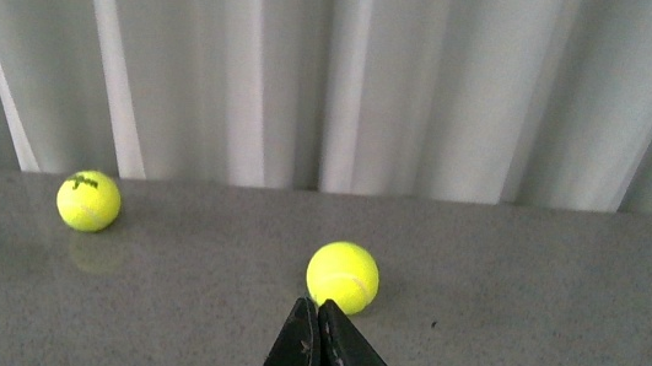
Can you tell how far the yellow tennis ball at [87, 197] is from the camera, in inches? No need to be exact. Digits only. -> 21
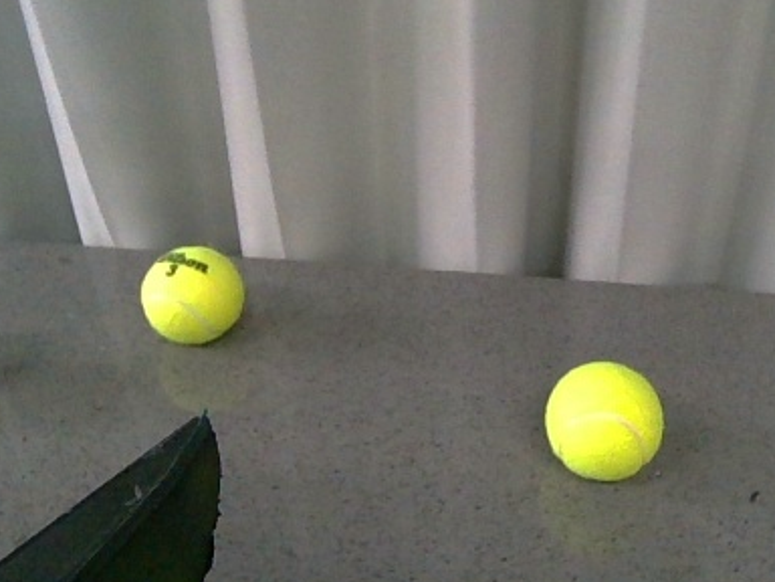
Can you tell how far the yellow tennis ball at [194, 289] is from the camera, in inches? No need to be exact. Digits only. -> 22
